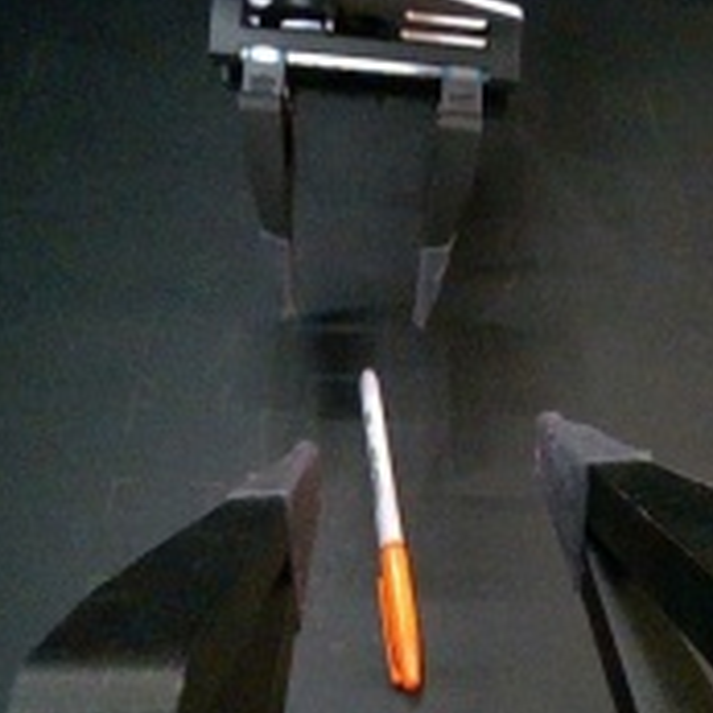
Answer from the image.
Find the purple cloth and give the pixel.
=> purple cloth not found
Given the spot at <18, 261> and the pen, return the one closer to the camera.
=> pen
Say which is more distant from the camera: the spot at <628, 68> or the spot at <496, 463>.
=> spot at <628, 68>
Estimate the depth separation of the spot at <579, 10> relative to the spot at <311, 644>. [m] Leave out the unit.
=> 0.281
